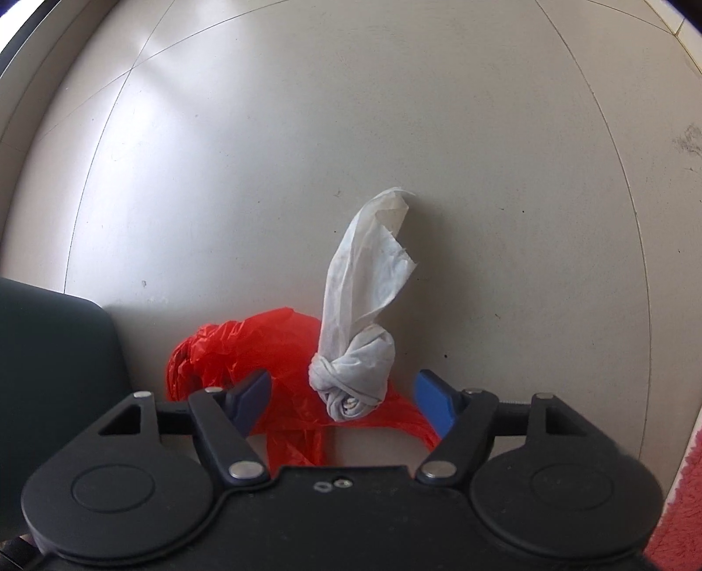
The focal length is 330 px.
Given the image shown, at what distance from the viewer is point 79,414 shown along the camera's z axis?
0.17 metres

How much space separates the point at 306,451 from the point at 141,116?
420mm

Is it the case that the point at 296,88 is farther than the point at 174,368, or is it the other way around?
the point at 296,88

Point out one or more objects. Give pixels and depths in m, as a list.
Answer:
- crumpled red plastic bag [246, 347]: 0.163 m
- tiled floor [351, 110]: 0.236 m
- knotted white tissue [360, 334]: 0.142 m

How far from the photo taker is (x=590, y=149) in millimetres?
189

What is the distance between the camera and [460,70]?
0.22 m

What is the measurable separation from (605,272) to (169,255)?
1.153 ft

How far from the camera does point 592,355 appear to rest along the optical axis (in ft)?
0.58

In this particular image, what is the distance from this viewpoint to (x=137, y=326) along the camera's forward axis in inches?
10.29

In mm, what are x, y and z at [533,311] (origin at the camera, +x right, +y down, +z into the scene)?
(120, 6, 191)

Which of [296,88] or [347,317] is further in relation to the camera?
[296,88]

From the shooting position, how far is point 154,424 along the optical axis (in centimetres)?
7.0

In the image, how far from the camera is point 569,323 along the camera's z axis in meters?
0.18

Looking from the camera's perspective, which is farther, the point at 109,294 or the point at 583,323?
the point at 109,294

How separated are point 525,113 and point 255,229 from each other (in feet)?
0.77

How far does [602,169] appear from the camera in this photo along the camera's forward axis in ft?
0.61

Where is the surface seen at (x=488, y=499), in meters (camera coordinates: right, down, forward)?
(0.025, 0.035, 0.048)

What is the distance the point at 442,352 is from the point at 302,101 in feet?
0.77
